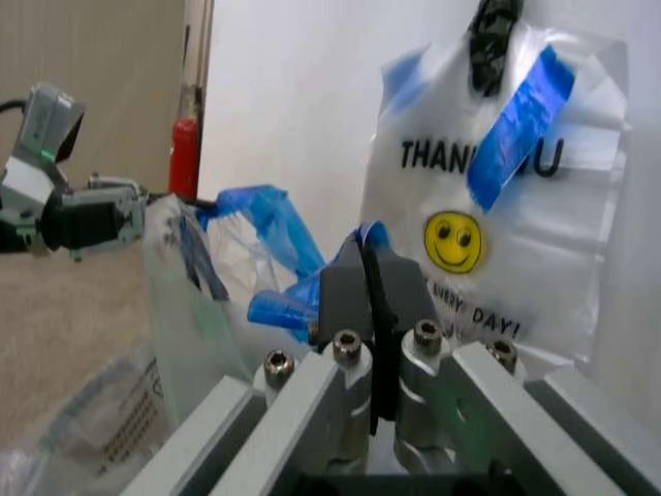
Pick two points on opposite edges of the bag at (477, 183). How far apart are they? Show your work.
Actual size: about 27.1 cm
Edge pixels: (368, 164), (614, 208)
Size in pixels = sqrt((614 - 368)^2 + (208 - 164)^2) = 250 px
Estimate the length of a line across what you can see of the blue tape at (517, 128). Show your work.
Actual size: about 4.7 cm
Edge pixels: (498, 116), (536, 141)
Size in pixels = sqrt((536 - 498)^2 + (141 - 116)^2) = 45 px
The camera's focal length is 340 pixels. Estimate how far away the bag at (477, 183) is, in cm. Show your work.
Depth = focal length * actual size / size in pixels = 340 * 27.1 / 250 = 36.9 cm
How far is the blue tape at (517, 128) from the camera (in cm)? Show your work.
Depth = focal length * actual size / size in pixels = 340 * 4.7 / 45 = 35.5 cm
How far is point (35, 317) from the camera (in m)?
0.801
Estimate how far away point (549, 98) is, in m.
0.323
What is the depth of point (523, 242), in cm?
35.3
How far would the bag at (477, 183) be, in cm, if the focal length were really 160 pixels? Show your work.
Depth = focal length * actual size / size in pixels = 160 * 27.1 / 250 = 17.3 cm
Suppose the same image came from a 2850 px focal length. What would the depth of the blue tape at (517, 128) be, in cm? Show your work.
Depth = focal length * actual size / size in pixels = 2850 * 4.7 / 45 = 297.7 cm
